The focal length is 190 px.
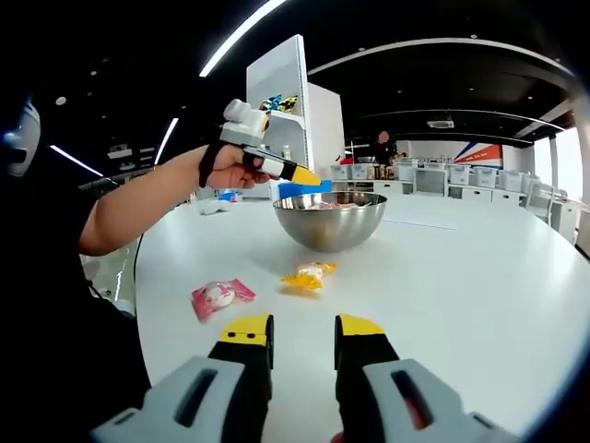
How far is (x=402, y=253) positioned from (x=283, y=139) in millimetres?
1240

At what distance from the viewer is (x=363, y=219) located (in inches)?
10.33

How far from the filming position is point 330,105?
123.83 inches

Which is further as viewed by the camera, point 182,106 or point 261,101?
point 182,106

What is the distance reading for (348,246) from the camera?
29.7 centimetres

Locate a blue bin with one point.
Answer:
[305, 189]

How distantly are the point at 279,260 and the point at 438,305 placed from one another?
0.247 metres

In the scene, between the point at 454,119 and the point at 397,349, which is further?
the point at 454,119

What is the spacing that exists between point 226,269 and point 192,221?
1.829ft

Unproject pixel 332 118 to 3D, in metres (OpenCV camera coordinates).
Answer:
(0.533, -1.914, 3.209)

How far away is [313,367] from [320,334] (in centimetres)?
3.8

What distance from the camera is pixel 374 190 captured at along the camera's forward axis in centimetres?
242.2

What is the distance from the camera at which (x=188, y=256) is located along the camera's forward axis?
0.356m

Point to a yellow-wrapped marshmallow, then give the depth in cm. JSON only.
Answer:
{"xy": [309, 275], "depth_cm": 23.3}

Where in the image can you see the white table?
(480,276)

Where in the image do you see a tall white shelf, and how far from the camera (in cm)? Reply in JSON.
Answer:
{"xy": [276, 77], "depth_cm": 126.1}

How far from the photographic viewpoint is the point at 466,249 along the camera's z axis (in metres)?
0.266

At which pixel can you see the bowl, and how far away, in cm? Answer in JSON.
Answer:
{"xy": [329, 224], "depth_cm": 26.0}

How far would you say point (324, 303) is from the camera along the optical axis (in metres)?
0.202

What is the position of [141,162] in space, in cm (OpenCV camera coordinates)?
(-576.2, -211.1, 488.2)

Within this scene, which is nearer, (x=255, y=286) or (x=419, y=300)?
(x=419, y=300)

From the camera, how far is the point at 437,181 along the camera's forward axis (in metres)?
1.835
